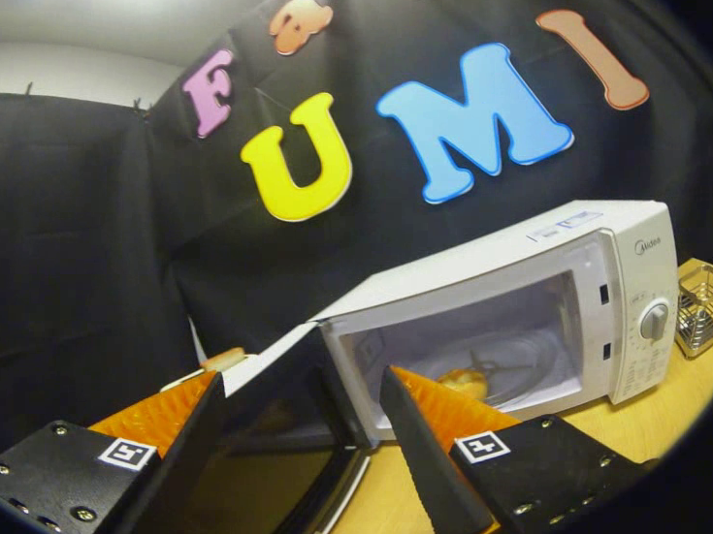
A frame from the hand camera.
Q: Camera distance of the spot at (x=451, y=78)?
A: Approx. 506 mm.
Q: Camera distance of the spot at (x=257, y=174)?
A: Approx. 745 mm.
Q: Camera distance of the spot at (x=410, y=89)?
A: Approx. 547 mm.
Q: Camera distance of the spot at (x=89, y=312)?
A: Approx. 609 mm.
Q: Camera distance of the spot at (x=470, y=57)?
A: Approx. 471 mm.
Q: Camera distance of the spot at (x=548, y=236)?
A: Approx. 289 mm.
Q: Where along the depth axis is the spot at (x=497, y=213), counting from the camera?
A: Approx. 540 mm.
